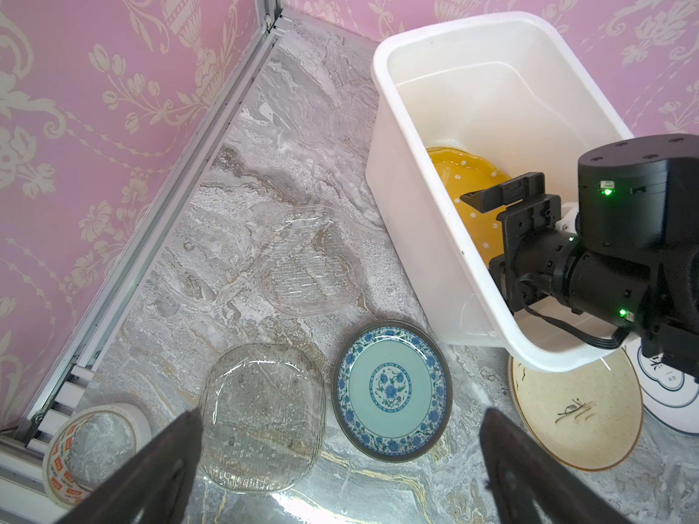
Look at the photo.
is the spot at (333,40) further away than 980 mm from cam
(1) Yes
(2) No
2
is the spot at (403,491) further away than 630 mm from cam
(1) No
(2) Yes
1
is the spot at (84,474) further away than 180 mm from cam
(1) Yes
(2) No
1
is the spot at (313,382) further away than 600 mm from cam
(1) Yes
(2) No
2
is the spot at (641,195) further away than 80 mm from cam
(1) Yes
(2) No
1
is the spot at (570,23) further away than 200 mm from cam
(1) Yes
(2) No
1
